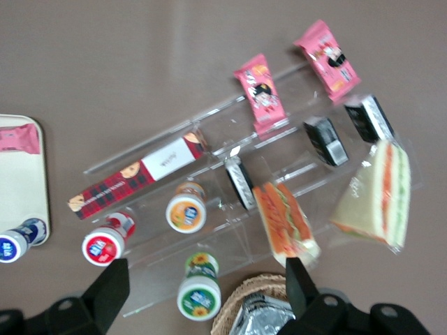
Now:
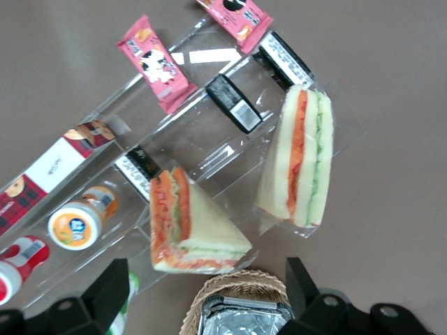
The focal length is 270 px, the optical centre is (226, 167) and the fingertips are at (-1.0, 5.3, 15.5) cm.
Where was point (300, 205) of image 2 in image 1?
[390, 230]
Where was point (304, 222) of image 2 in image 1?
[393, 242]
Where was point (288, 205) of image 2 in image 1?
[383, 228]
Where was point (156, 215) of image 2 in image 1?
[269, 217]
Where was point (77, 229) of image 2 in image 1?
[189, 216]
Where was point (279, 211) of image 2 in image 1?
[378, 231]
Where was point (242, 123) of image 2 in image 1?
[333, 158]
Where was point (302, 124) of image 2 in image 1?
[389, 170]
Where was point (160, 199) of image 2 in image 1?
[269, 205]
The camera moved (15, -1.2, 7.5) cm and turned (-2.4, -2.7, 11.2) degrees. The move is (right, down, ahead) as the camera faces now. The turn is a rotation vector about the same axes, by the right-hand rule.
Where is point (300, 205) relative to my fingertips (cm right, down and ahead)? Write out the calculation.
Same point in image 1: (390, 230)
Lens distortion: small
With the camera's turn undone = (390, 230) rotated by (2.4, 2.7, -11.2) degrees = (415, 185)
Parallax in x = 415 - 300 = 115 px
Pixels from centre = 415 - 226 = 189 px
Depth = (focal length × move right - pixels from centre × move ahead) / parallax = (270 × 15 - 189 × 7.5) / 115 = (4050 - 1417.5) / 115 = 2632.5 / 115 = 22.9 cm
Right of the camera = (x - centre x) × depth / focal length = (300 - 226) × 22.9 / 270 = 6.3 cm
Down from the camera = (y - centre y) × depth / focal length = (205 - 167) × 22.9 / 270 = 3.2 cm
Offset = (right, down, depth) - fingertips = (6.3, 3.2, 22.9) - (-1.0, 5.3, 15.5) = (7.3, -2.1, 7.4) cm
Would the fingertips close on that exact spot? no
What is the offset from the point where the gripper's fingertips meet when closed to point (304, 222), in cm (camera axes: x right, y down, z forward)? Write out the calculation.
Same point in image 1: (393, 242)
Lens distortion: small
With the camera's turn undone = (393, 242) rotated by (2.4, 2.7, -11.2) degrees = (420, 196)
Parallax in x = 420 - 304 = 116 px
Pixels from centre = 420 - 226 = 194 px
Depth = (focal length × move right - pixels from centre × move ahead) / parallax = (270 × 15 - 194 × 7.5) / 116 = (4050 - 1455) / 116 = 2595 / 116 = 22.4 cm
Right of the camera = (x - centre x) × depth / focal length = (304 - 226) × 22.4 / 270 = 6.5 cm
Down from the camera = (y - centre y) × depth / focal length = (222 - 167) × 22.4 / 270 = 4.6 cm
Offset = (right, down, depth) - fingertips = (6.5, 4.6, 22.4) - (-1.0, 5.3, 15.5) = (7.5, -0.7, 6.9) cm
Would the fingertips close on that exact spot? no
